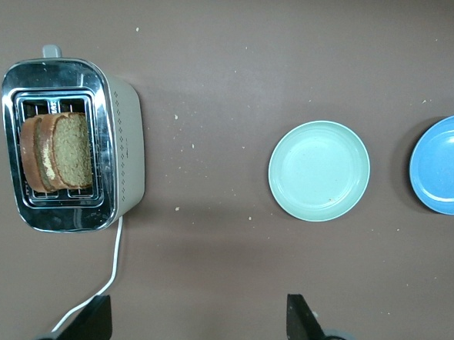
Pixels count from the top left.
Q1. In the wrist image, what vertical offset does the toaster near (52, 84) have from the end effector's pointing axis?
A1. 183 mm up

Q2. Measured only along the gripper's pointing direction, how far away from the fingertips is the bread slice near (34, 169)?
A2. 224 mm

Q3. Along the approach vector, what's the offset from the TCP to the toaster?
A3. 257 mm

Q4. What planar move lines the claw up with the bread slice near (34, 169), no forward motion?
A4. 228 mm to the left and 67 mm up

